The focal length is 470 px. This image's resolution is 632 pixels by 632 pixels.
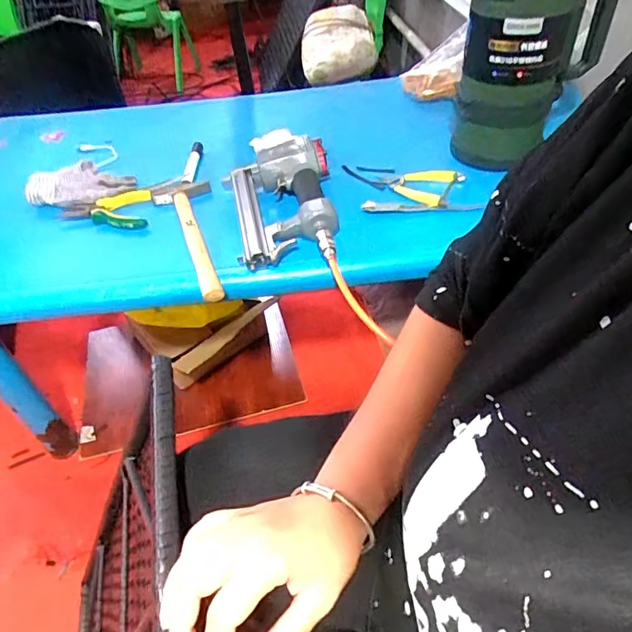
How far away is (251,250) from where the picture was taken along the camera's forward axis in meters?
0.827

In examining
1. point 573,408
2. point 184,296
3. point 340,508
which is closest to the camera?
point 573,408

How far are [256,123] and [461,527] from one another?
0.900 metres

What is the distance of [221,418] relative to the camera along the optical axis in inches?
41.15

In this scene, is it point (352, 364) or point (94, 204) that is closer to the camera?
point (94, 204)

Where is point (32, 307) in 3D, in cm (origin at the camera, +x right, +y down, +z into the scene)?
(-38.9, -1.2, 63.9)

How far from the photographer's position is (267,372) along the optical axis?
1132 mm

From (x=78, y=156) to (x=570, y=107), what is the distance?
2.996 ft

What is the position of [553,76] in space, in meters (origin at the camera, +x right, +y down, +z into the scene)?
(0.348, -0.351, 0.683)

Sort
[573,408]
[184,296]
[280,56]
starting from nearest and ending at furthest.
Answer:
[573,408] → [184,296] → [280,56]

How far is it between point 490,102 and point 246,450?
60.0 cm

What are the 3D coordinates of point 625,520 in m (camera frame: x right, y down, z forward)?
(0.116, 0.076, 0.174)

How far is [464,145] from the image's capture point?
2.518 ft

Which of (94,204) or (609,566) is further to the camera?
(94,204)

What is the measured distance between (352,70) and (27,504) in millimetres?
1735

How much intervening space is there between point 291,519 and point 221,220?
0.566m

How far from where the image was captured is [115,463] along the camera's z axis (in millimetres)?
1030

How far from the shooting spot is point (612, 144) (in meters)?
0.212

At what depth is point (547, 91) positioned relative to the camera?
70.4cm

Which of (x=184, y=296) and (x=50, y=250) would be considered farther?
(x=50, y=250)

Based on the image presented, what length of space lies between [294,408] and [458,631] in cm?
87.8

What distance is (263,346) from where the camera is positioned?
1193 millimetres

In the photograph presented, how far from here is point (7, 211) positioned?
2.456ft
